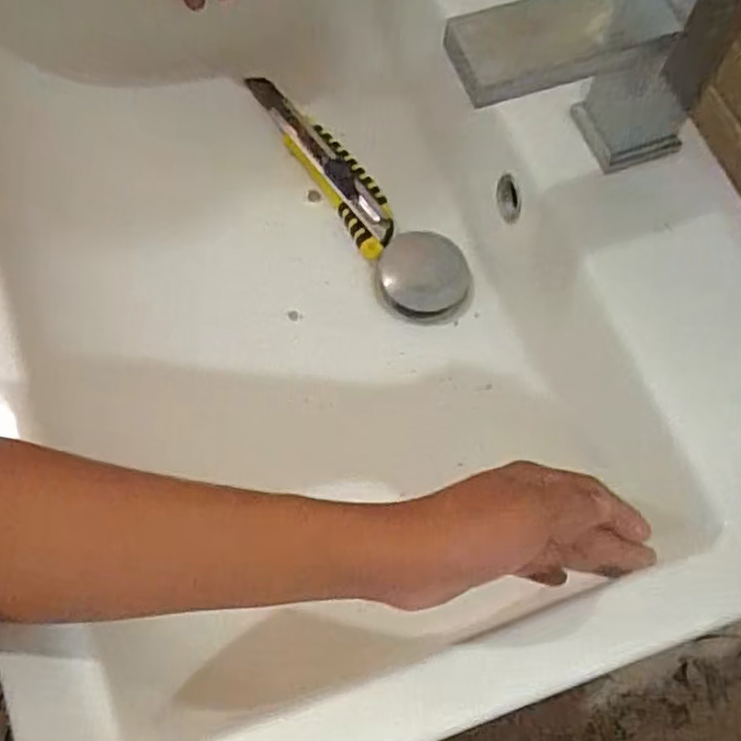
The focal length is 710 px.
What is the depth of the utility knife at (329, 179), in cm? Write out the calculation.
Edges: (256, 77), (380, 257)
Physical size parallel to the image plane ≈ 16.4 cm
Size in pixels = √((380 - 256)² + (257 - 77)²) = 219 px
Distance from the camera = focal length · physical size / size in pixels = 710 · 16.4 / 219 = 53.2 cm
